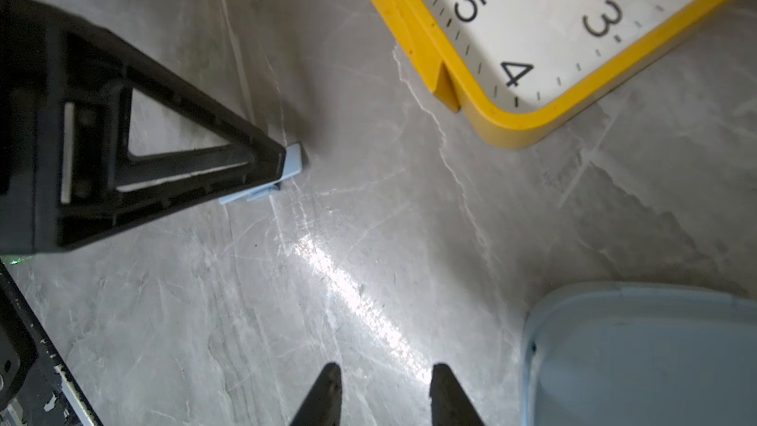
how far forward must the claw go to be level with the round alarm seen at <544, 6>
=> About 6.3 centimetres
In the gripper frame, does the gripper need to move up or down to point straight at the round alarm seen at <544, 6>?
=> Up
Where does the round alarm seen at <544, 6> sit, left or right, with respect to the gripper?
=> Right
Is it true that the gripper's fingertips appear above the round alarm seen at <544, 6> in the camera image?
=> No
